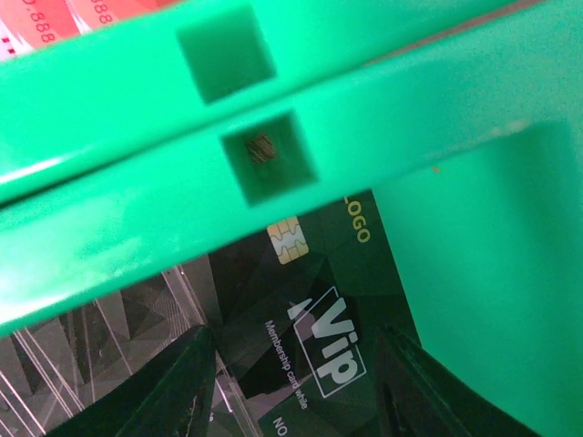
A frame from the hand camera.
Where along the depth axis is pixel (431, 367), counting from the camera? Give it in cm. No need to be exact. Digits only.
7
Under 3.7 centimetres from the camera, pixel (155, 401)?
no
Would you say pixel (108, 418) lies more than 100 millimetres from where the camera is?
no
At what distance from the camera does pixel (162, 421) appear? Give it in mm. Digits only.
65
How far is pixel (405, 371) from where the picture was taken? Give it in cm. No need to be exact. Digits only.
7
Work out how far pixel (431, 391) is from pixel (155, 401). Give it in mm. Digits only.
50
